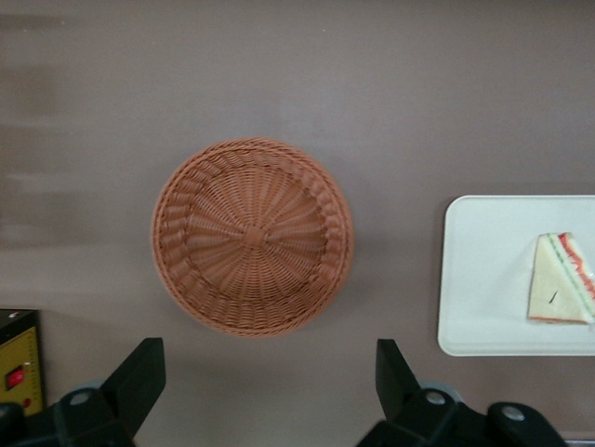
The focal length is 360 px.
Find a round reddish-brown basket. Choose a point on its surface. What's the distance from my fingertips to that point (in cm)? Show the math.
Where the fingertips would meet: at (273, 344), depth ≈ 16.3 cm
Round reddish-brown basket: at (253, 230), depth ≈ 56.0 cm
Forward = object depth - fingertip depth = 56.0 - 16.3 = 39.7 cm
Right of the fingertips ≈ -6.0 cm
Down from the fingertips ≈ -4.9 cm
Total distance = √(forward² + right² + down²) = √(39.7² + (-6.0)² + (-4.9)²) = 40.4 cm
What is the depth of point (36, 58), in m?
0.537
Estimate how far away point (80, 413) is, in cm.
9.8
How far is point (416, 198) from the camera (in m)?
0.566
